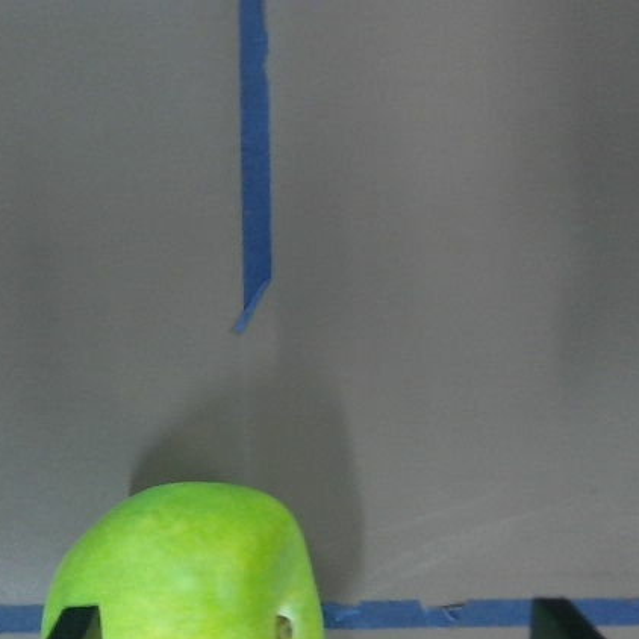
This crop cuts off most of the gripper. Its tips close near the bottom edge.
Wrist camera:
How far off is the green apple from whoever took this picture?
18 centimeters
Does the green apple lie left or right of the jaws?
Left
